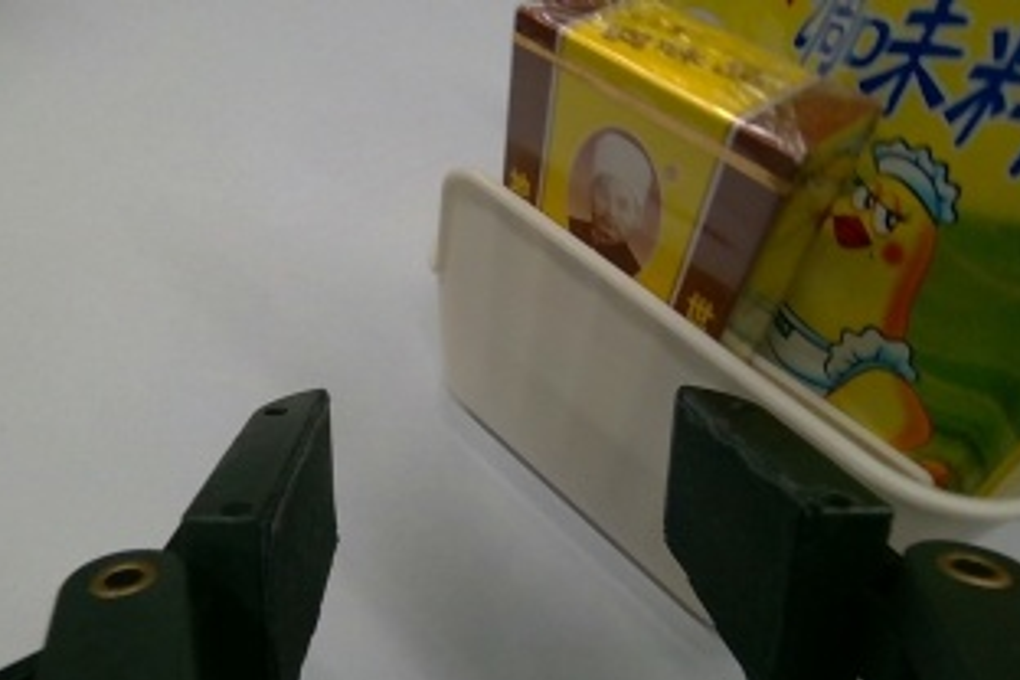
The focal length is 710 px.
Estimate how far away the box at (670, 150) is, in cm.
13.1
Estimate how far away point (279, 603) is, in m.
0.073
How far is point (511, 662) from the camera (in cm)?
17.9
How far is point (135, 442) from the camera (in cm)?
21.3
